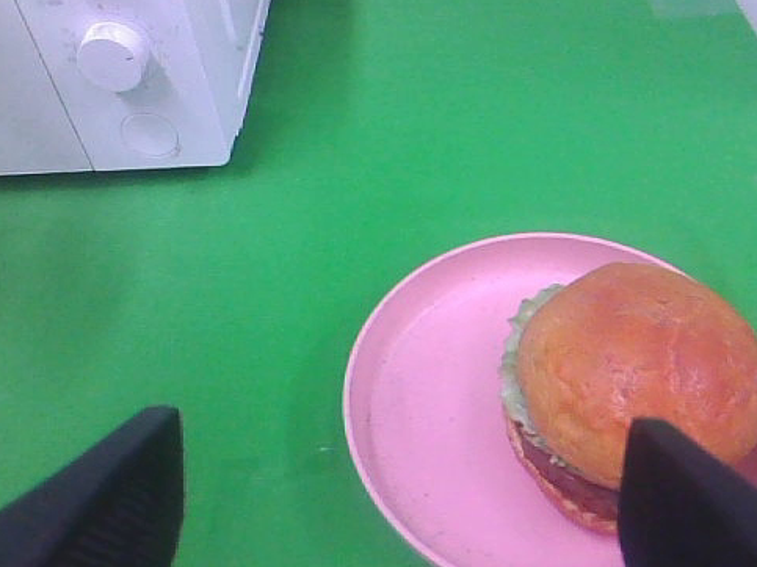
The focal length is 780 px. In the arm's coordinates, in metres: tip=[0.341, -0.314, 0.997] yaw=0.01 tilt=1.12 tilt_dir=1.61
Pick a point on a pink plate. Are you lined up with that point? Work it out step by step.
Pink plate: pixel (425, 417)
Going straight down, the gripper lands: below the image
Error right in the image ≈ 0.000 m
Error up in the image ≈ 0.158 m
Image right, in the arm's axes = (cos(yaw), sin(yaw)) = (cos(0.01), sin(0.01)) = (1.000, 0.010)
Image up, in the arm's axes = (-sin(yaw), cos(yaw)) = (-0.010, 1.000)
Move = error right × image right + error up × image up = 0.000 × (1.000, 0.010) + 0.158 × (-0.010, 1.000) = (-0.002, 0.158) m
New position = tip + move = (0.341, -0.314) + (-0.002, 0.158) = (0.339, -0.156) m
Distance to move = √((-0.002)² + 0.158²) = 0.158 m
Lined up (within 0.02 m)? 0.158 ≥ 0.02, so no
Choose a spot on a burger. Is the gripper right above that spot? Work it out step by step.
Burger: pixel (637, 387)
Going straight down, the gripper lands: below the image
Error right in the image ≈ 0.083 m
Error up in the image ≈ 0.113 m
Image right, in the arm's axes = (cos(yaw), sin(yaw)) = (cos(0.01), sin(0.01)) = (1.000, 0.010)
Image up, in the arm's axes = (-sin(yaw), cos(yaw)) = (-0.010, 1.000)
Move = error right × image right + error up × image up = 0.083 × (1.000, 0.010) + 0.113 × (-0.010, 1.000) = (0.082, 0.114) m
New position = tip + move = (0.341, -0.314) + (0.082, 0.114) = (0.423, -0.200) m
Distance to move = √(0.082² + 0.114²) = 0.140 m
Lined up (within 0.02 m)? 0.140 ≥ 0.02, so no
